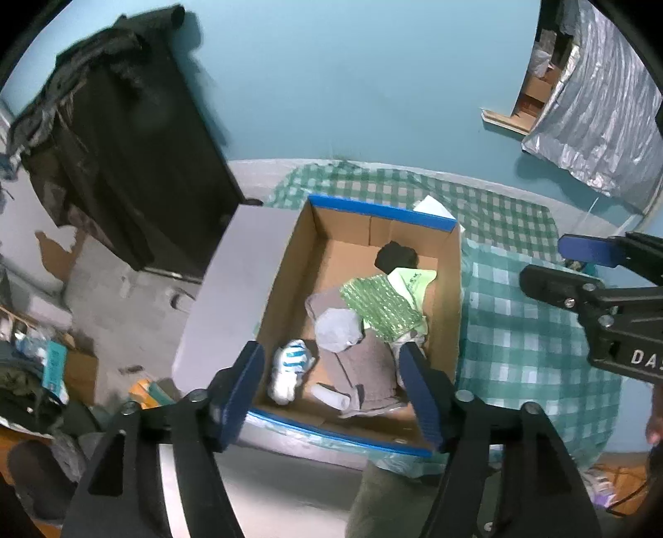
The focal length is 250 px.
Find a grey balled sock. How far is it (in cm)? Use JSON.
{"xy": [338, 329], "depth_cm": 32.1}
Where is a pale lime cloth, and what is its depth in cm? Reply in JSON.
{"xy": [414, 282], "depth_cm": 38.5}
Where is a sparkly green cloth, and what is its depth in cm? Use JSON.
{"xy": [383, 308], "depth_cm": 33.0}
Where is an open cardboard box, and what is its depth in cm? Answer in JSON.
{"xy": [450, 290], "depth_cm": 31.7}
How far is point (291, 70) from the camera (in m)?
0.591
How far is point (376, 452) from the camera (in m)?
0.298
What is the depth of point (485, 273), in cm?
40.1
